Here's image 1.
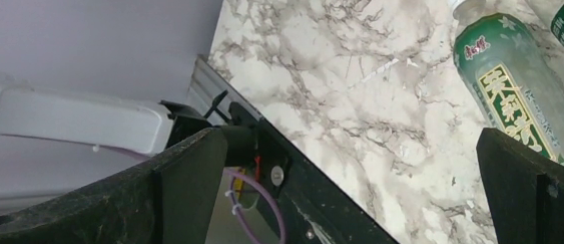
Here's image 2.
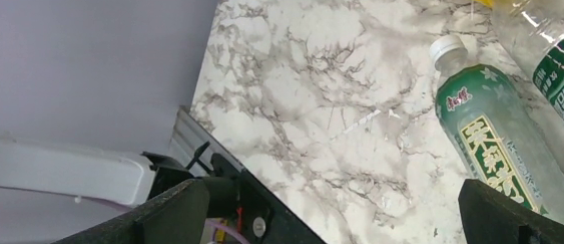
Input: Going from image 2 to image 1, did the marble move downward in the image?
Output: No.
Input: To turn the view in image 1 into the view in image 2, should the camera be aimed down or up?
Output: Up.
